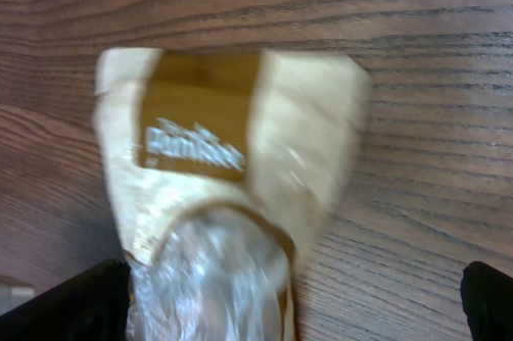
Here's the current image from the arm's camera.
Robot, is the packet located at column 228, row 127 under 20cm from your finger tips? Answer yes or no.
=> yes
